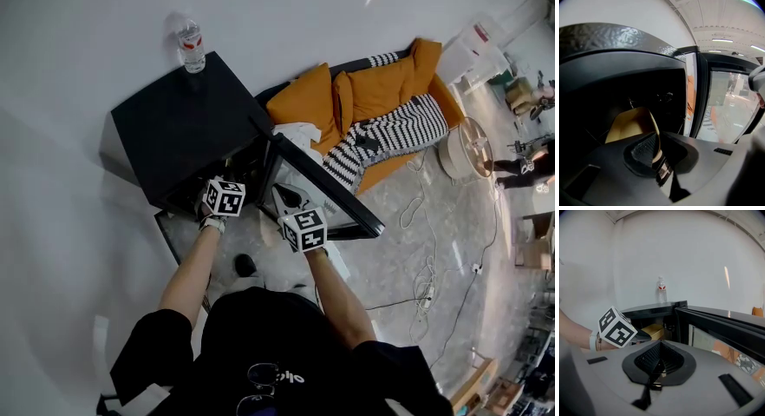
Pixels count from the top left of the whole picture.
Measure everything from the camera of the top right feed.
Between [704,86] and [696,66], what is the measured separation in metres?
0.053

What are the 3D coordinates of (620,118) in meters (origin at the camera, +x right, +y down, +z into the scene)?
(-0.126, 0.049, 0.160)

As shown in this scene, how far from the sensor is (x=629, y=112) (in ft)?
0.558

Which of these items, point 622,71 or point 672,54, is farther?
point 672,54

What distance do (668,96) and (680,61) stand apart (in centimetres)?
9.8

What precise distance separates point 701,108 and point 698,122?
58 millimetres

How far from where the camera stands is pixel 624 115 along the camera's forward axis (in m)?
0.166

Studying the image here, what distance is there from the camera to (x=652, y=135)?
88 mm

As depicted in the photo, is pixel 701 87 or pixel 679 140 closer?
pixel 679 140

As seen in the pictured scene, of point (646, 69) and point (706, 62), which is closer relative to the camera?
point (646, 69)

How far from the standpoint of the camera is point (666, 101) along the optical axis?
19.0cm

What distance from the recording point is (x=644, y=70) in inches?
2.05

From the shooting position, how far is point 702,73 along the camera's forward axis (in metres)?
0.118

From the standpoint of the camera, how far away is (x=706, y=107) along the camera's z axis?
165 millimetres

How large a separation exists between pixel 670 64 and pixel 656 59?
3.3cm

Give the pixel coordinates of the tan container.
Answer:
(629,124)

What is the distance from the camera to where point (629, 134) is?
0.468 ft

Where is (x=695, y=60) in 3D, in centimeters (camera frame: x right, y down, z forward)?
(7.6, -9.4, 11.0)
